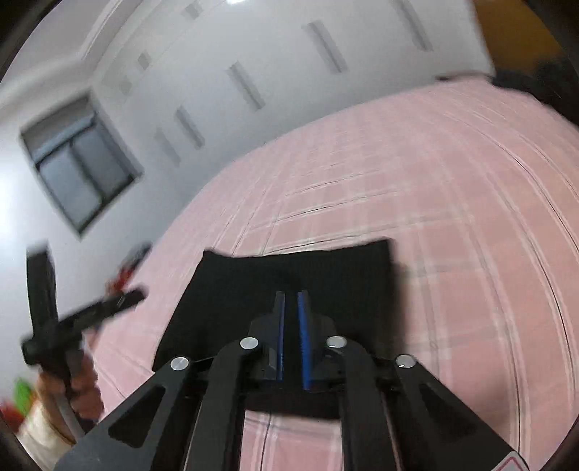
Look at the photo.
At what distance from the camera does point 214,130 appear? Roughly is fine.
1.9 metres
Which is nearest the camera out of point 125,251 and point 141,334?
point 141,334
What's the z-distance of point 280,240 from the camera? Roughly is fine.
0.4 metres
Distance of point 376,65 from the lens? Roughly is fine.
1.2 metres
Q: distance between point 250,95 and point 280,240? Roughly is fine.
1.8 metres
